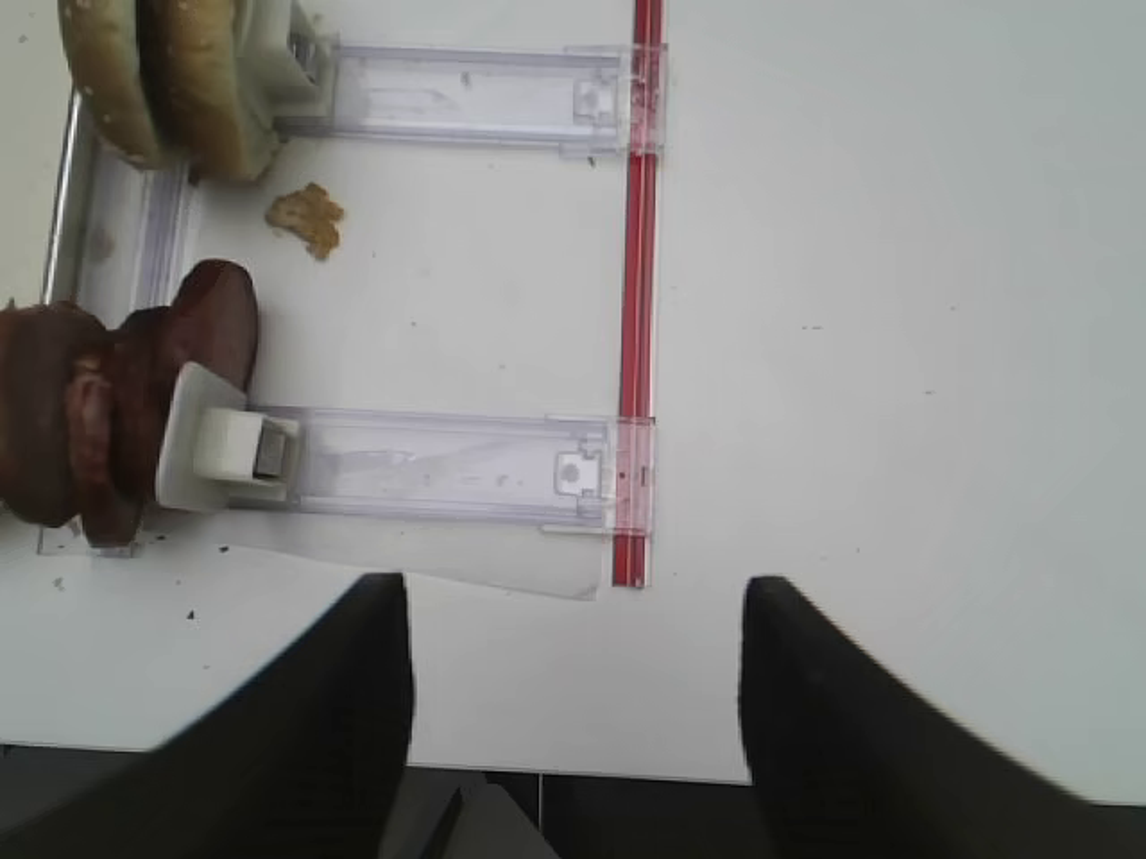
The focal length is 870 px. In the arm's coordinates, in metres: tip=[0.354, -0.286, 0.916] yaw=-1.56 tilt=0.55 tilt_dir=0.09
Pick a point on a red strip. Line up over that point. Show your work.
Red strip: pixel (631, 550)
Spot straight below the gripper: (595, 592)
Error right in the picture ≈ 0.011 m
Error up in the picture ≈ 0.013 m
Picture right, in the arm's axes = (cos(yaw), sin(yaw)) = (cos(-1.56), sin(-1.56)) = (0.011, -1.000)
Picture up, in the arm's axes = (-sin(yaw), cos(yaw)) = (1.000, 0.011)
Move = error right × picture right + error up × picture up = 0.011 × (0.011, -1.000) + 0.013 × (1.000, 0.011) = (0.013, -0.011) m
Target = tip + move = (0.354, -0.286) + (0.013, -0.011) = (0.367, -0.297) m
Length of the move = √(0.013² + (-0.011)²) = 0.017 m
Already lined up (within 0.02 m)? 0.017 < 0.02, so yes
